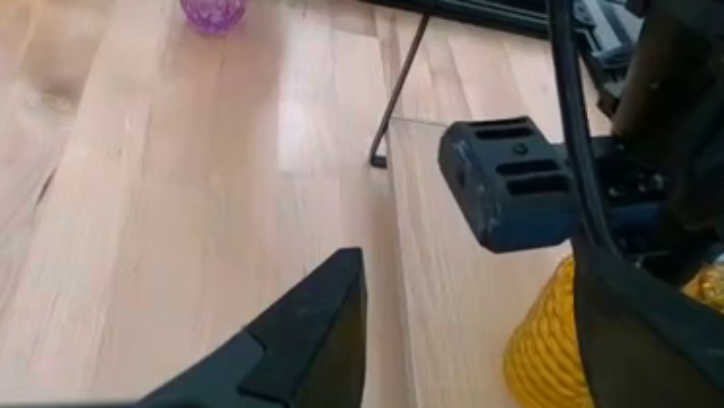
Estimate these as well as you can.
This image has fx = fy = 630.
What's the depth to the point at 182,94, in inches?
19.5 inches

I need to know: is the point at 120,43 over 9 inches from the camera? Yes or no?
yes

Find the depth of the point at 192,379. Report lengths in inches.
2.6 inches

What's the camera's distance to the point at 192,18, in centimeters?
54.3 centimeters

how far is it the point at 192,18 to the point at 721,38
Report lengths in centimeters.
45.5 centimeters

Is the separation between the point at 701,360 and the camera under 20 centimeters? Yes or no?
yes

